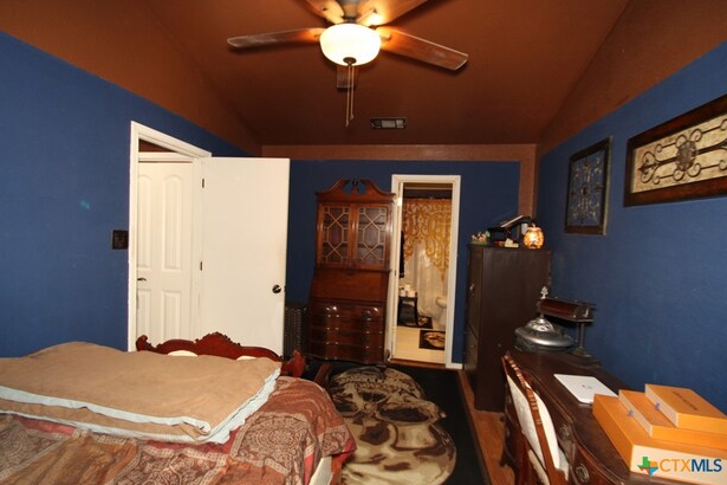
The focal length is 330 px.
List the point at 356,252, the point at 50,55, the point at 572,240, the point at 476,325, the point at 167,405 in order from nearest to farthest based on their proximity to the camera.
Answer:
the point at 167,405 < the point at 50,55 < the point at 572,240 < the point at 476,325 < the point at 356,252

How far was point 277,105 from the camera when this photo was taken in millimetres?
3084

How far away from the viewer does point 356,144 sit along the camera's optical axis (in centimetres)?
369

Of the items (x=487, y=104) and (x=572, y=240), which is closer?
(x=572, y=240)

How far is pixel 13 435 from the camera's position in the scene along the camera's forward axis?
3.23ft

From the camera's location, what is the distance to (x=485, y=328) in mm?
2710

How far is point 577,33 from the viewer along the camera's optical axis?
6.77ft

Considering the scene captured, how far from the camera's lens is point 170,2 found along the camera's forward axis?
6.76 ft

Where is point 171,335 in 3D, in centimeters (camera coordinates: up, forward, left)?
(-81, 291, 168)

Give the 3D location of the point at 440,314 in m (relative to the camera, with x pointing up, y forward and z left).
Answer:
(-1.13, 5.31, -1.22)

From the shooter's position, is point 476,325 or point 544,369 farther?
point 476,325

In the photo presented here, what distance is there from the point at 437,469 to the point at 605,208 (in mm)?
1839

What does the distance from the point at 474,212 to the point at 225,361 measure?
9.65ft

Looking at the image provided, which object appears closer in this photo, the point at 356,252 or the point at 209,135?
the point at 209,135

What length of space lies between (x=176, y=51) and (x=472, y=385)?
11.7 feet

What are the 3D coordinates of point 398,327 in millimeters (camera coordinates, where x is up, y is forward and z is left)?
(-1277, 5057, -534)

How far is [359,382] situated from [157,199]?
8.03 feet

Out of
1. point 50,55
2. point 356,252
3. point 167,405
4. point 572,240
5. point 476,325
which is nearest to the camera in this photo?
point 167,405

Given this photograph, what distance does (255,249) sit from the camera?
283cm

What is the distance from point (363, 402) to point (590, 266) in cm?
196

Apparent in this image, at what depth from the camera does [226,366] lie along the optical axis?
1.31 meters

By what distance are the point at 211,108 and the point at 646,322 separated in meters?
3.30

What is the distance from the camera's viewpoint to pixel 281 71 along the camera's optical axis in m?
2.61
